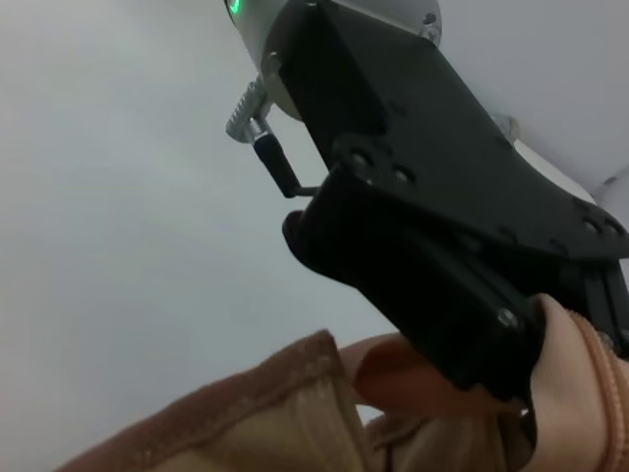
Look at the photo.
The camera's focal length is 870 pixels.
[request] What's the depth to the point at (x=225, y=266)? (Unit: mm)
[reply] Roughly 483 millimeters.
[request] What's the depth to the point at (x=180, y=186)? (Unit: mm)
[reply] Roughly 497 millimeters.
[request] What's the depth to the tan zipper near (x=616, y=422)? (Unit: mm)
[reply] Roughly 157 millimeters.
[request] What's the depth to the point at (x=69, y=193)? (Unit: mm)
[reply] Roughly 448 millimeters.
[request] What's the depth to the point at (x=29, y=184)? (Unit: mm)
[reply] Roughly 436 millimeters.
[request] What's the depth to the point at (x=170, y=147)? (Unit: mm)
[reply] Roughly 510 millimeters.
